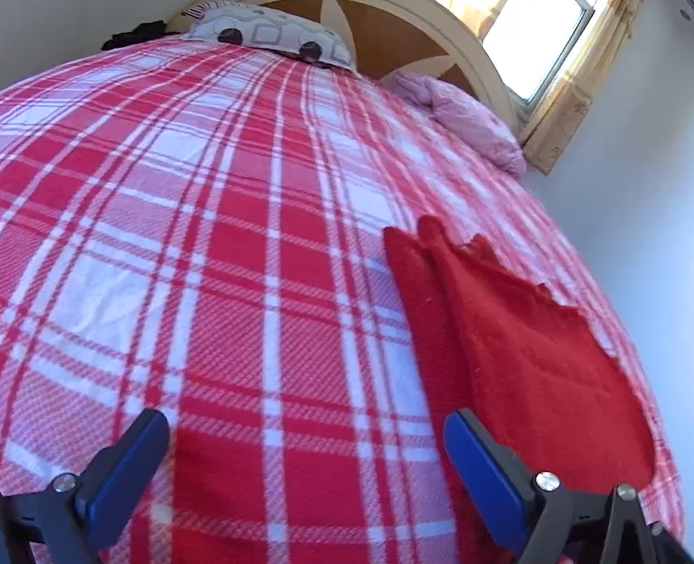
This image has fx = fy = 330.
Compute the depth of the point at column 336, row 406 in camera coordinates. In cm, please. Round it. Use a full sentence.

Relative to the camera, the point at column 336, row 406 sits at a depth of 14 cm.

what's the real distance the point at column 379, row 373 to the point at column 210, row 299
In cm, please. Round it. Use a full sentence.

Going straight from the point at column 379, row 373 to the point at column 210, row 299 covers 9 cm.

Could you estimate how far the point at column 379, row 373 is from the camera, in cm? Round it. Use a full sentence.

From the lens, the point at column 379, row 373 is about 17 cm away.

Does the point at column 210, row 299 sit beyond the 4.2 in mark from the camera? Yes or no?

Yes

